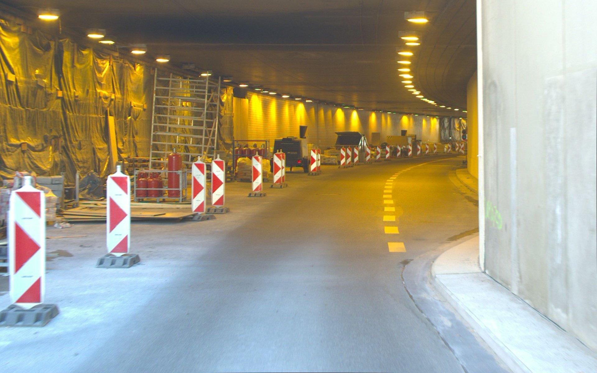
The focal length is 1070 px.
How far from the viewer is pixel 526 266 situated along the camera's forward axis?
10319 millimetres

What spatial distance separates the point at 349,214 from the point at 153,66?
14.7m

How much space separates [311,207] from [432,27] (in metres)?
5.35

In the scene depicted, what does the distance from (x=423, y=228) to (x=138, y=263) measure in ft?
25.6

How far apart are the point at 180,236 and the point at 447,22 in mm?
8805

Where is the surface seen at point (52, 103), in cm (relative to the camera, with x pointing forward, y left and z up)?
(2576, 590, 191)

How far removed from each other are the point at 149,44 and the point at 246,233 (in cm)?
1434

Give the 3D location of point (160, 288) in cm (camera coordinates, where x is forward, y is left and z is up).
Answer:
(1192, 152, -118)

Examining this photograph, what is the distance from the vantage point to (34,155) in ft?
79.1

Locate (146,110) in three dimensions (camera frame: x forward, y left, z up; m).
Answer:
(35.45, 4.98, 2.40)

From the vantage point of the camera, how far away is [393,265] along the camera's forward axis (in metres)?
14.3

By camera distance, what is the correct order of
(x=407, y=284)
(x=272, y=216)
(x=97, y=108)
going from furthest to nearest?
(x=97, y=108) → (x=272, y=216) → (x=407, y=284)

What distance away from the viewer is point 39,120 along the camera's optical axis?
24840 millimetres

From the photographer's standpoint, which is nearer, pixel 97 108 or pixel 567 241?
pixel 567 241

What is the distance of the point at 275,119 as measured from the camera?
207 feet

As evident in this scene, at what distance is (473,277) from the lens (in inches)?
482

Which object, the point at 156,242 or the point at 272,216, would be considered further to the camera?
the point at 272,216

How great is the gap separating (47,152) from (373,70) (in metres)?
20.6

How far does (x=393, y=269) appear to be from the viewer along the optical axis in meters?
13.9

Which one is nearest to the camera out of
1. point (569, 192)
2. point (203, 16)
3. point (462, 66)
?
point (569, 192)

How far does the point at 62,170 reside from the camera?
1018 inches

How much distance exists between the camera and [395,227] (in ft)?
66.9

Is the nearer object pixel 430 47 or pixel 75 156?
pixel 75 156
